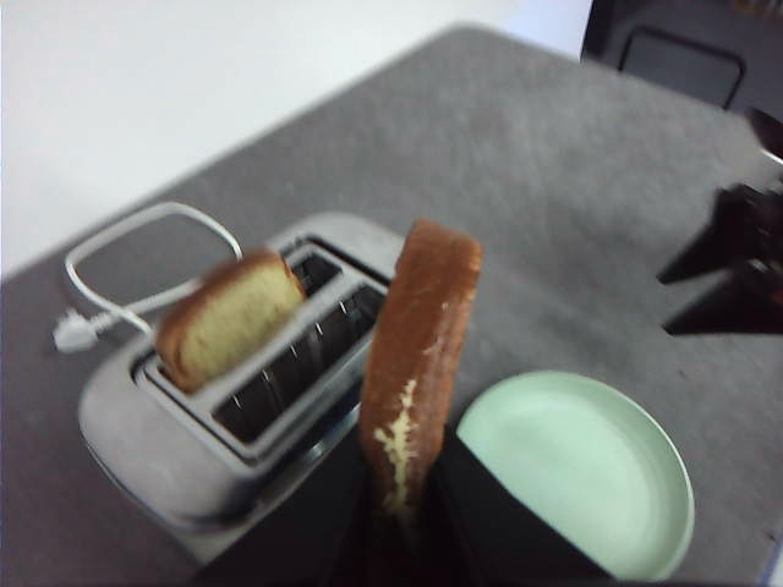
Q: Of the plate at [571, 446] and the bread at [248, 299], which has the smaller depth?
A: bread
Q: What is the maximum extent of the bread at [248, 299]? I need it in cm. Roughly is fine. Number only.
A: 10
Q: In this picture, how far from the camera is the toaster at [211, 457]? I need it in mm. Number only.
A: 319
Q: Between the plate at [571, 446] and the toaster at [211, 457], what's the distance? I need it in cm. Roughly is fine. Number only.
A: 34
